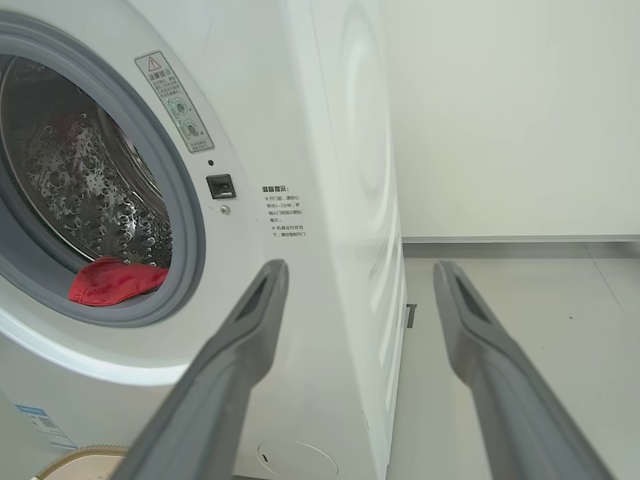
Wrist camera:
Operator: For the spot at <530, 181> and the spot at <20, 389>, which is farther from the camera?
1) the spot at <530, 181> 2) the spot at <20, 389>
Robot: 1
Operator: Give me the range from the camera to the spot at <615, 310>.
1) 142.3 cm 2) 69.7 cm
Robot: 2
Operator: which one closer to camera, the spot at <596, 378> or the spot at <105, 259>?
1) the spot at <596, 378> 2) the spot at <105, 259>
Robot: 2
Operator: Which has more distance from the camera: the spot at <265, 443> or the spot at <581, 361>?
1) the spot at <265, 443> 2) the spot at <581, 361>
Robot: 2
